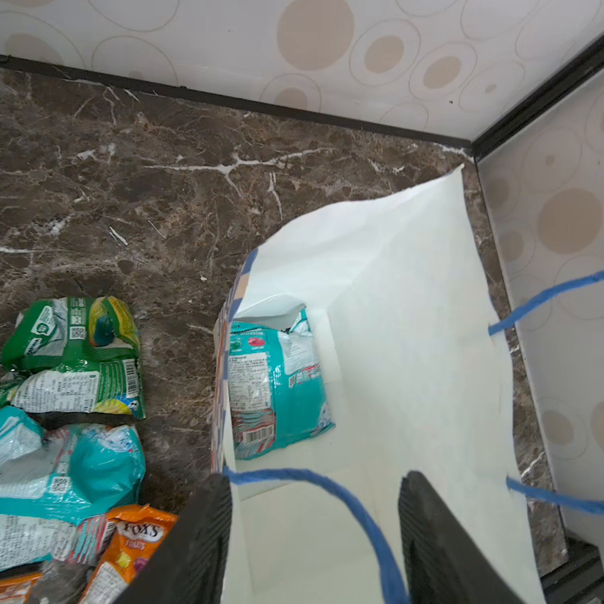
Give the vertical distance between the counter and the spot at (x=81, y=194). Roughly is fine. 0 inches
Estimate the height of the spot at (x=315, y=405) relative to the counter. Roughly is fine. 2 inches
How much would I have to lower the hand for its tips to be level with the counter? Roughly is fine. 13 inches
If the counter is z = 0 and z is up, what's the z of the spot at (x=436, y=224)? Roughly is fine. 11 inches
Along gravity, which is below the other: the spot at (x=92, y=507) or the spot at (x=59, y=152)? The spot at (x=59, y=152)
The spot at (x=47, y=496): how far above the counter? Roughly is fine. 2 inches
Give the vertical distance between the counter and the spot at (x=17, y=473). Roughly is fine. 2 inches
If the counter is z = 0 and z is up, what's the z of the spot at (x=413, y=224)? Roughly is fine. 10 inches
